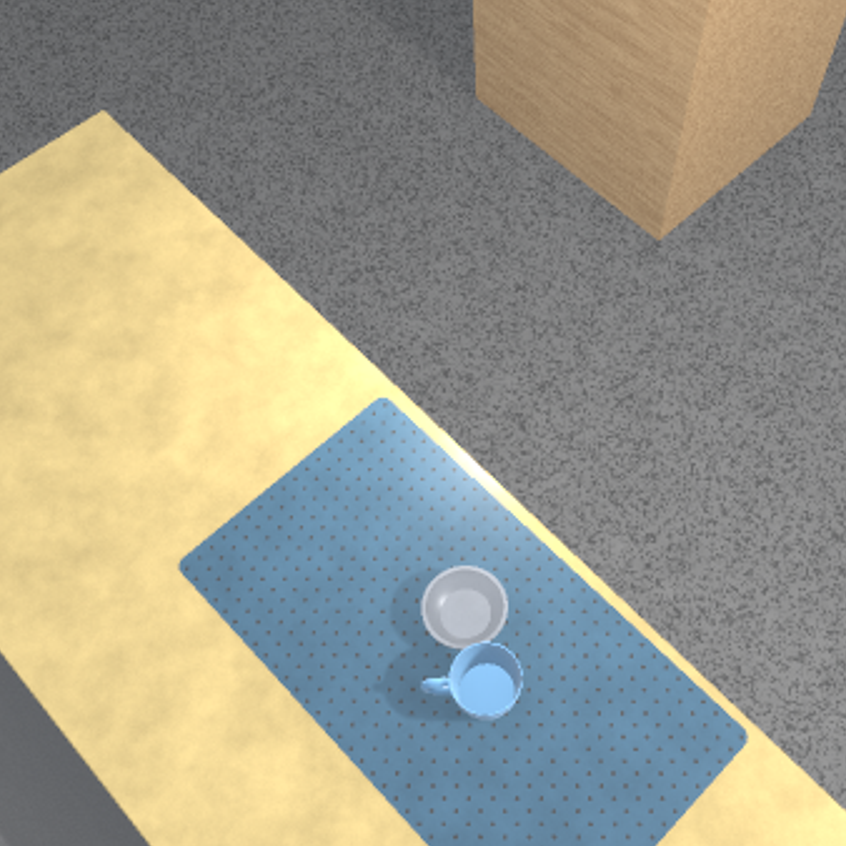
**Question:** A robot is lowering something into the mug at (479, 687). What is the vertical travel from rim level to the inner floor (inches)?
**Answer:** 2.4 inches.

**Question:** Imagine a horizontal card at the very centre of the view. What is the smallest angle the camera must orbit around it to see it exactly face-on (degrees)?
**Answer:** 28 deg.

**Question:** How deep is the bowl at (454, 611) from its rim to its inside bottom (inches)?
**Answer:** 1.0 inches.

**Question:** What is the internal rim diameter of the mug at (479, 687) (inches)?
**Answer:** 3.0 inches.

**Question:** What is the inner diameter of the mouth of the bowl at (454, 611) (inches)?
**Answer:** 3.5 inches.

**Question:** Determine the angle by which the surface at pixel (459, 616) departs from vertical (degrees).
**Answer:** 90 deg.

